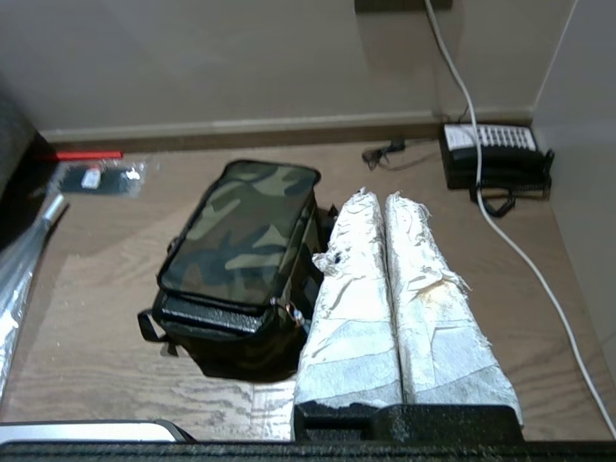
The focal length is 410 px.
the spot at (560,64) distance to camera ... 0.766 m.
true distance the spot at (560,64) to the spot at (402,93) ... 0.314 m.
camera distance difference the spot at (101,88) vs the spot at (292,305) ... 0.283 m.
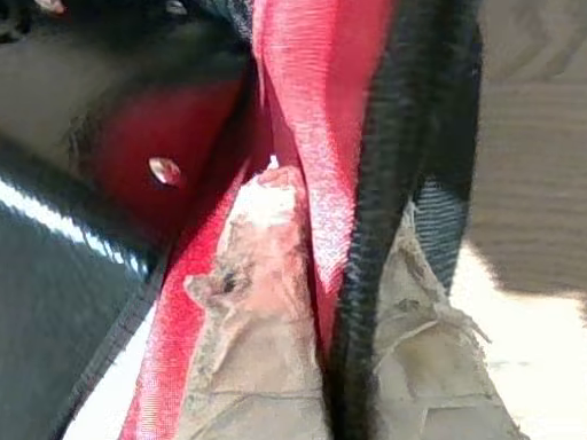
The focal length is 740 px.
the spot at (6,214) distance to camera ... 0.138 m.
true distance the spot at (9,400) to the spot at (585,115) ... 0.232 m.
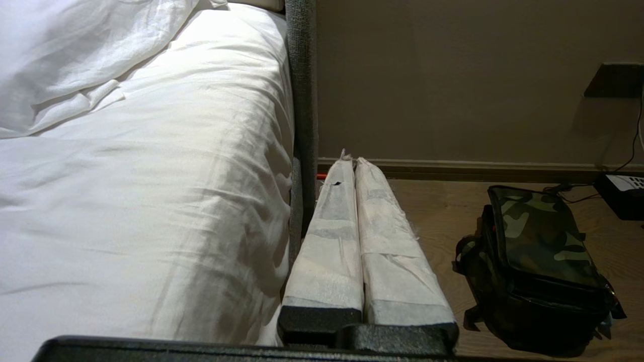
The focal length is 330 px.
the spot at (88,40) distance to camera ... 0.370 m.
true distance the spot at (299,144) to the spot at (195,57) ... 0.312 m.
